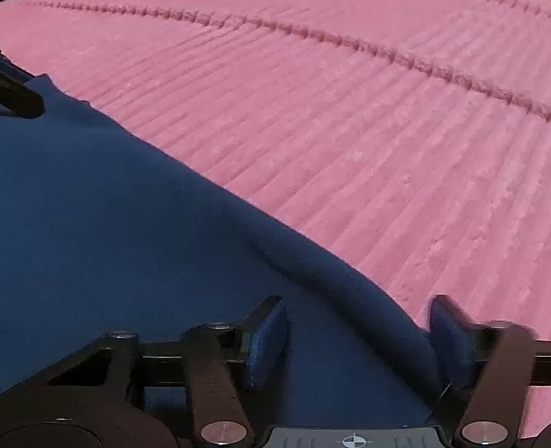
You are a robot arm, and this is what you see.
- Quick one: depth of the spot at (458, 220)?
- Roughly 9.4 in.
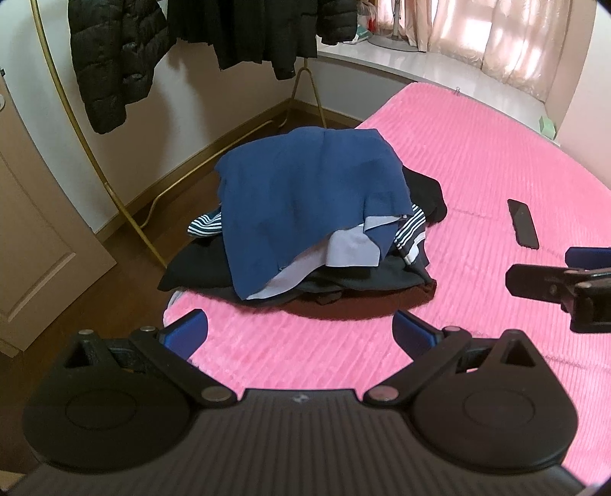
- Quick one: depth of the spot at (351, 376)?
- Roughly 15.8 in.
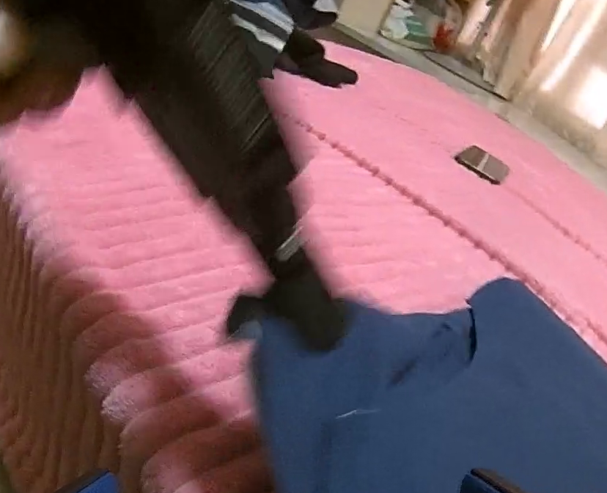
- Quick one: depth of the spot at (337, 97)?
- Roughly 27.7 in.
